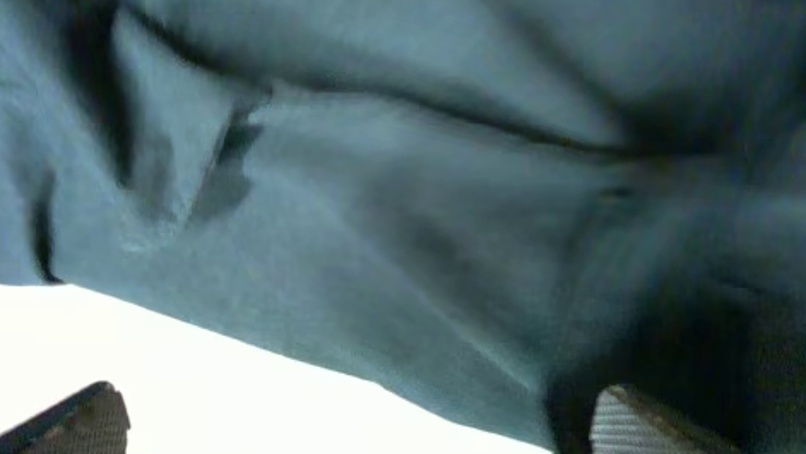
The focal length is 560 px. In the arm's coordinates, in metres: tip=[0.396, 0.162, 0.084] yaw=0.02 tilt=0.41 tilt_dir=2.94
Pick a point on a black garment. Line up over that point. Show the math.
Black garment: pixel (495, 163)
Going straight down, the gripper lands at: (470, 238)
Gap right in the image ≈ 0.007 m
Gap up in the image ≈ 0.026 m
Image right, in the arm's axes = (cos(yaw), sin(yaw)) = (cos(0.02), sin(0.02)) = (1.000, 0.020)
Image up, in the arm's axes = (-sin(yaw), cos(yaw)) = (-0.020, 1.000)
Move = gap right × image right + gap up × image up = 0.007 × (1.000, 0.020) + 0.026 × (-0.020, 1.000) = (0.006, 0.026) m
Target = tip + move = (0.396, 0.162) + (0.006, 0.026) = (0.402, 0.188) m
Length of the move = √(0.006² + 0.026²) = 0.027 m
Lined up before the move (within 0.02 m)? 0.027 ≥ 0.02, so no
